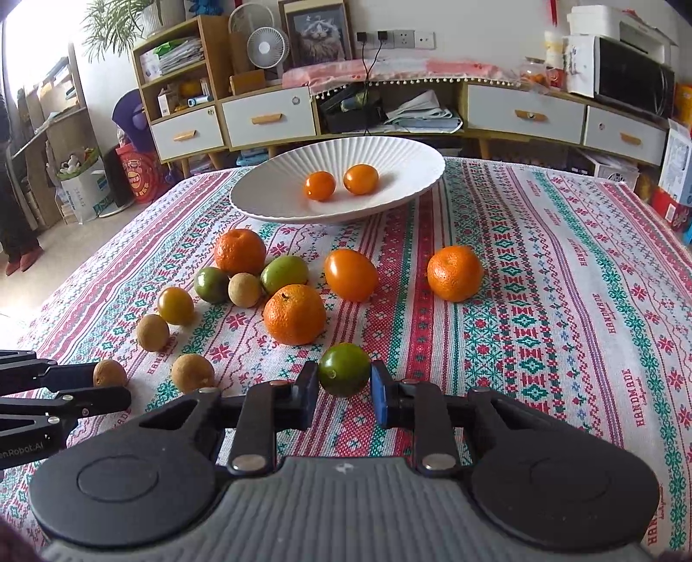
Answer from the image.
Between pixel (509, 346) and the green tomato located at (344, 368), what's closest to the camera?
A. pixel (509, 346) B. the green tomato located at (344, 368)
B
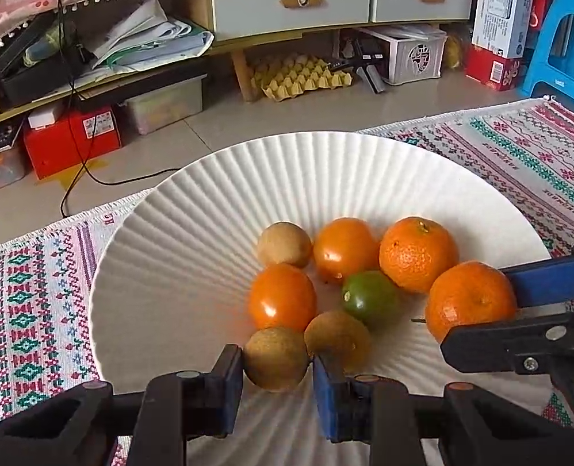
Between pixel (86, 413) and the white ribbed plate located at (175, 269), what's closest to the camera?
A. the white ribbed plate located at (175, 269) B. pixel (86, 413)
B
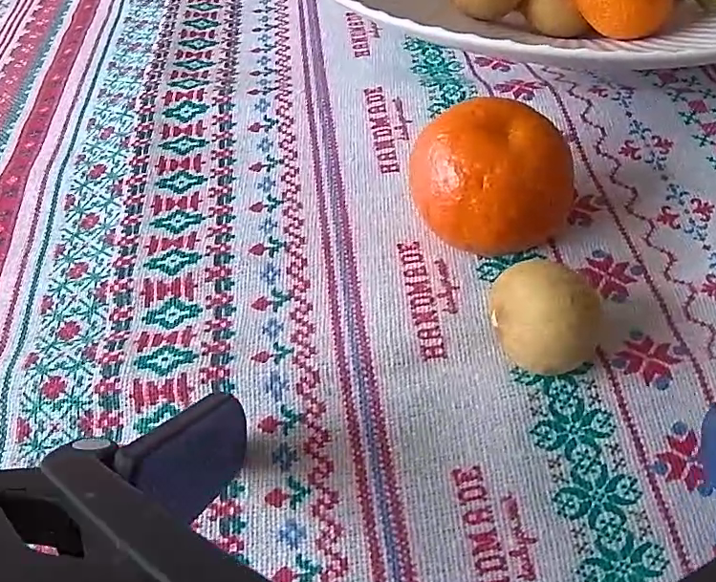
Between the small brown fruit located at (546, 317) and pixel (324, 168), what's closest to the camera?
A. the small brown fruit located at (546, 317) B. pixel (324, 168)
A
